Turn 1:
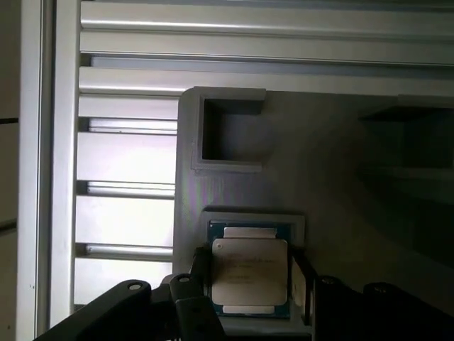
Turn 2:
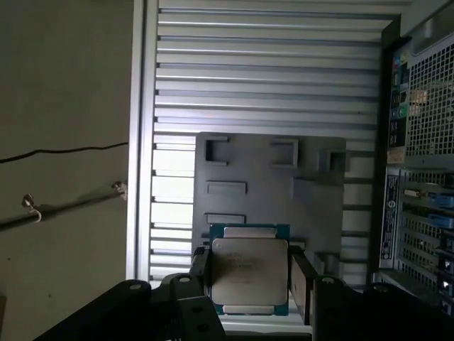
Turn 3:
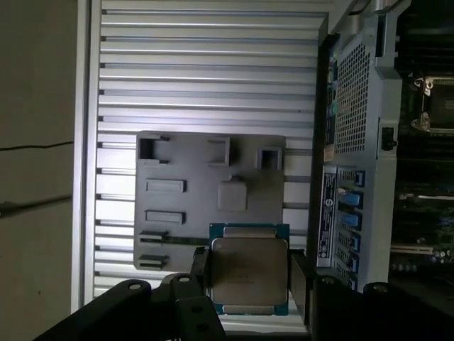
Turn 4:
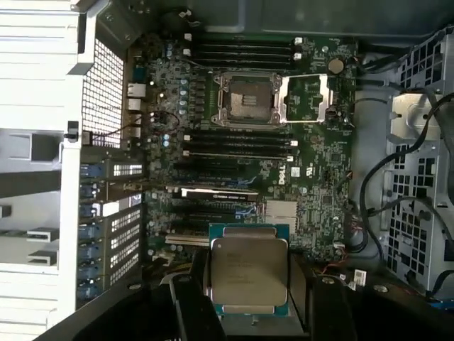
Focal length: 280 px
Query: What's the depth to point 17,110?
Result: Around 42.7 centimetres
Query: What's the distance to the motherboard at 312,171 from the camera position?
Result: Around 38.9 centimetres
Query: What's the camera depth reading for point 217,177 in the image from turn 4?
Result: Around 39.3 centimetres
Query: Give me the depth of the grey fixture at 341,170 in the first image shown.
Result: Around 16.5 centimetres
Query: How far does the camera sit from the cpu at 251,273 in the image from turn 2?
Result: Around 15.7 centimetres
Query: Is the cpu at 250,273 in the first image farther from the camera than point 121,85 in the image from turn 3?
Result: No
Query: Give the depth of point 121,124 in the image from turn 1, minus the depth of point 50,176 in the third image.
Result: -111.4 centimetres
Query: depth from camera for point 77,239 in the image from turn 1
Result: Around 17.6 centimetres
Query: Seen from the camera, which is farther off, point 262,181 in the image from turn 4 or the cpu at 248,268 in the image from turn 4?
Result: Point 262,181 in the image from turn 4
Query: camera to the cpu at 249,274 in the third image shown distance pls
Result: Around 15.7 centimetres
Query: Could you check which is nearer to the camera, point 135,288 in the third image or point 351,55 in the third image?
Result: Point 135,288 in the third image
